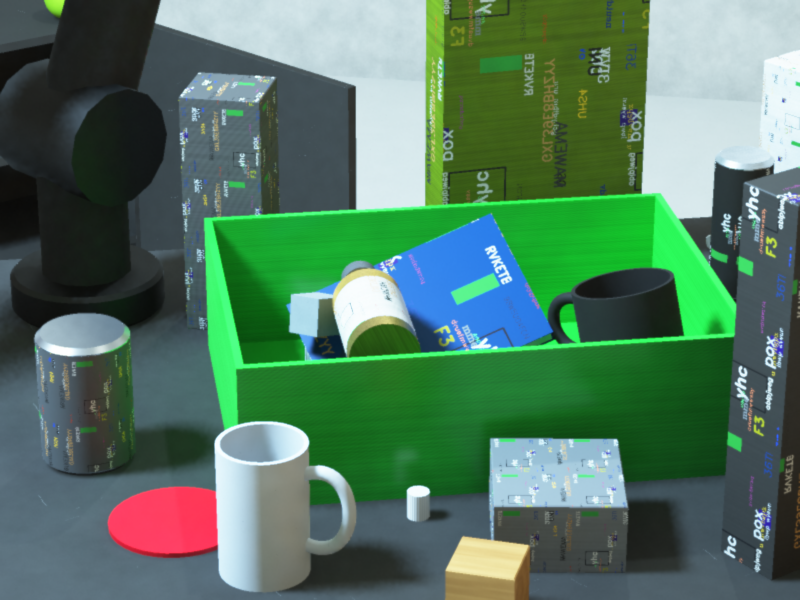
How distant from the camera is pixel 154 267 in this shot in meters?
2.223

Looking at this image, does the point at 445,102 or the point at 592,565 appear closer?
the point at 592,565

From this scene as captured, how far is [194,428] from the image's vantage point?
2.008m

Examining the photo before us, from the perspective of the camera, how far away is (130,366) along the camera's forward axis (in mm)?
1927

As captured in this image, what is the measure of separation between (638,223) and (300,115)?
104.9 cm

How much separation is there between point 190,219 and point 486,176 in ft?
0.923

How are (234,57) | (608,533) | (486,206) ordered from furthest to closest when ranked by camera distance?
(234,57)
(486,206)
(608,533)

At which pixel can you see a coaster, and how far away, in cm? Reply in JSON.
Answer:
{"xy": [167, 522], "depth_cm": 185.7}

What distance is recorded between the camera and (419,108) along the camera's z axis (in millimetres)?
5357

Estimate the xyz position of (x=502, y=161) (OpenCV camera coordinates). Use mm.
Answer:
(93, -126, 2237)

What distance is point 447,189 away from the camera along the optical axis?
2233 mm

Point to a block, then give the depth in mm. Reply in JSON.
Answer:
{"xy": [313, 315], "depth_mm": 1988}

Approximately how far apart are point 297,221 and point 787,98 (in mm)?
473

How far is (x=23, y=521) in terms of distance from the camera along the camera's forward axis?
1.867 meters

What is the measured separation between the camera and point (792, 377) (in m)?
1.724

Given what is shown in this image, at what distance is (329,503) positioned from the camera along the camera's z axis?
189.2 cm

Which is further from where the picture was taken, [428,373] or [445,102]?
[445,102]

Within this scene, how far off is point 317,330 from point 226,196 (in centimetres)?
19.9

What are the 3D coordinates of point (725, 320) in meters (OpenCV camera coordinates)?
(0.258, 0.016, 1.953)
